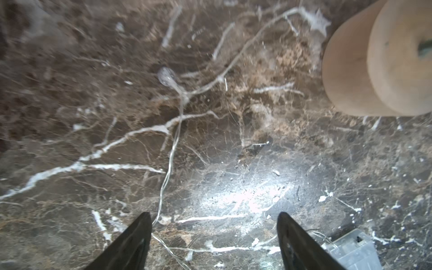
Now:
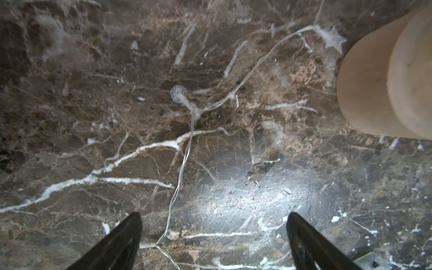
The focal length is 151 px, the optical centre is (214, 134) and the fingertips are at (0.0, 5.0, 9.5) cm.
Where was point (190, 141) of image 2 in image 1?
[180, 125]
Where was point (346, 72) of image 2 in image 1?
[330, 54]
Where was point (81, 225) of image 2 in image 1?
[70, 213]
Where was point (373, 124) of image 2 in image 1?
[356, 104]
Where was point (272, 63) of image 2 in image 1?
[259, 46]
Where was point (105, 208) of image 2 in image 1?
[95, 196]
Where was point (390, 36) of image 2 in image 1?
[370, 16]
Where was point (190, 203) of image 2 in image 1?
[182, 188]
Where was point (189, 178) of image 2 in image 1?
[180, 163]
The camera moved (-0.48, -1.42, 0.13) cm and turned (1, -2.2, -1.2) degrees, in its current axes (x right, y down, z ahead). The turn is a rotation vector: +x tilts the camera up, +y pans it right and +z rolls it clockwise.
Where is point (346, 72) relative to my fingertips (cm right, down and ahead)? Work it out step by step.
Same point in image 1: (330, 54)
Lens distortion: small, but non-square pixels can throw off triangulation
Depth ~ 15.8 cm
Right of the camera ~ 13.9 cm
Down from the camera ~ -6.1 cm
From the fingertips = (right, down, depth) - fingertips = (13.9, -6.1, 15.8) - (0.0, 5.0, 9.5) = (13.9, -11.1, 6.3) cm
Would closing now pinch that exact spot? no
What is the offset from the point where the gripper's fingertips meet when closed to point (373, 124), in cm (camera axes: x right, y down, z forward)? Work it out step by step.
Same point in image 1: (356, 104)
Lens distortion: small
Without the rotation = (356, 104) rotated by (-1, 2.2, 1.2) degrees = (367, 109)
Parallax in y = 109 - 124 = -15 px
Pixels from centre = 109 - 134 = -25 px
Depth = (focal length * move down - pixels from centre * move ahead) / parallax = (151 * (-1.42) - (-25) * 0.13) / (-15) = (-214.42 - (-3.25)) / (-15) = -211.17 / (-15) = 14.1 cm
Right of the camera = (x - centre x) * depth / focal length = (373 - 214) * 14.1 / 151 = 14.8 cm
Down from the camera = (y - centre y) * depth / focal length = (124 - 134) * 14.1 / 151 = -0.9 cm
From the fingertips = (right, down, depth) - fingertips = (14.8, -0.9, 14.1) - (0.0, 5.0, 9.5) = (14.8, -5.9, 4.6) cm
Would closing now pinch that exact spot? no
